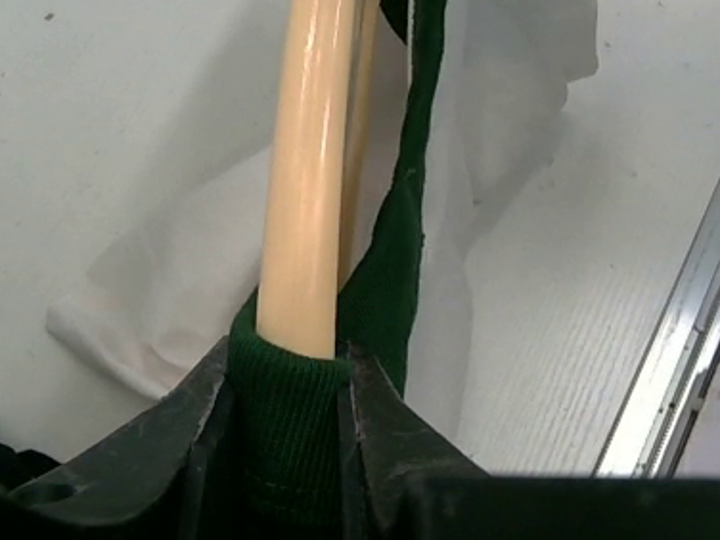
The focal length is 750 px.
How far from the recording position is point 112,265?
1.636 ft

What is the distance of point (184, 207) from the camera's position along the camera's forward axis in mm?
510

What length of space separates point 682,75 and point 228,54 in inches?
12.67

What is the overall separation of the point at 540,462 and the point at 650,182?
202mm

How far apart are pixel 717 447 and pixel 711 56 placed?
0.271 metres

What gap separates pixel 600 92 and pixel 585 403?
216 millimetres

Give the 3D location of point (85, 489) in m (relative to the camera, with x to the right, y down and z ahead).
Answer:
(-0.028, 0.022, 0.075)

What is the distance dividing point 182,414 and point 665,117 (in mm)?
503

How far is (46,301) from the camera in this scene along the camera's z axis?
49.3 centimetres

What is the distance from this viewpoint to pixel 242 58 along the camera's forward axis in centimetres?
53.9

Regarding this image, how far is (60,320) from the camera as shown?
488mm

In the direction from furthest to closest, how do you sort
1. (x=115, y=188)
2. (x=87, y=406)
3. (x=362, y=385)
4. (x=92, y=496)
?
(x=115, y=188) > (x=87, y=406) > (x=362, y=385) > (x=92, y=496)

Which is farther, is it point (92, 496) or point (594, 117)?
point (594, 117)

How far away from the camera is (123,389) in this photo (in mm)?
479

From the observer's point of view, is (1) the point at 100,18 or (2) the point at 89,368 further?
(1) the point at 100,18

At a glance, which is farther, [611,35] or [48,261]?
[611,35]

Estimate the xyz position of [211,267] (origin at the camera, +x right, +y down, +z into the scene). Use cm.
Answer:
(-9.9, -0.2, 49.9)

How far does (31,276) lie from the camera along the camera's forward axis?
1.630 feet

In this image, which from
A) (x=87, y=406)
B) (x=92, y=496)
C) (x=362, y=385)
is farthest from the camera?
(x=87, y=406)

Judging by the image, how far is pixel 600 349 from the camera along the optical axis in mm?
486

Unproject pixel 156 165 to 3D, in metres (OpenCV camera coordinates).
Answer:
(-0.142, -0.073, 0.518)

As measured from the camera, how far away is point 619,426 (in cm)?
47.5

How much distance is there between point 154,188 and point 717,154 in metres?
0.386
